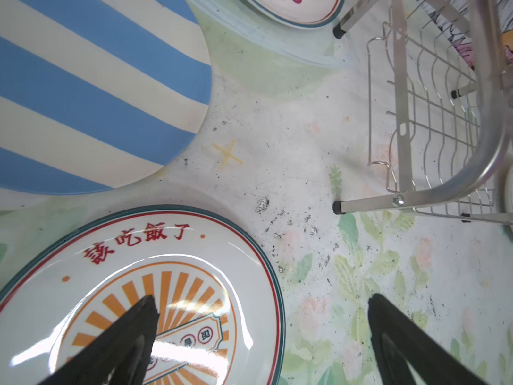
The lateral correction needed for the round blue-striped plate at 63,93 is to the left.
Distance from the claw tips to the orange sunburst at 165,290 is estimated at 0.117m.
For the arm to point straight at the round blue-striped plate at 63,93, its up/down shift in the gripper's own frame is 0.074m up.
In the pointing direction, the distance still to close between the jaws and the round blue-striped plate at 63,93 is 0.106m.
